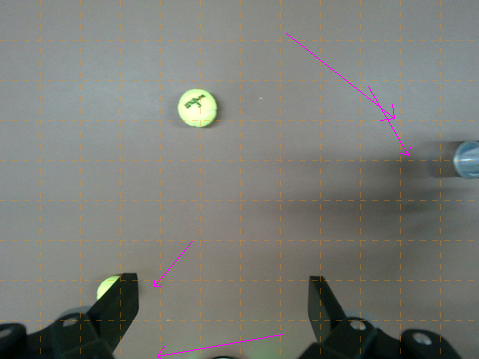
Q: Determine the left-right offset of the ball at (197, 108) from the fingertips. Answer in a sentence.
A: Relative to the jaws, the side-to-side position of the ball at (197, 108) is 6.9 cm left.
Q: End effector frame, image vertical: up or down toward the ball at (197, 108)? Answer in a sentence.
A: To point right at the ball at (197, 108), the image-frame shift for the gripper is up.
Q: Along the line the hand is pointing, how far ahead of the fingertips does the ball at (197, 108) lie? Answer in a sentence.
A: Ignoring sideways offset, the ball at (197, 108) is ahead of the fingertips along the approach axis by 36.1 cm.
